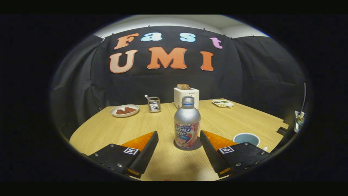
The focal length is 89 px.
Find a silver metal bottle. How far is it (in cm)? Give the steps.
Position in the image: (186, 123)
Endpoints: (174, 121), (200, 121)
Apparent size = 200 - 174 = 26 px
Physical size ~ 6.0 cm
Distance = focal length * physical size / apparent size = 89 * 6.0 / 26 = 20.5 cm
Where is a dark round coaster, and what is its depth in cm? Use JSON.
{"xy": [188, 147], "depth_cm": 22.3}
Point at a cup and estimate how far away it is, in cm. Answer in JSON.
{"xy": [247, 138], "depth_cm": 14.1}
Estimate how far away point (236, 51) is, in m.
0.639
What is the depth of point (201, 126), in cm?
34.2
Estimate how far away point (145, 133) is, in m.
0.304
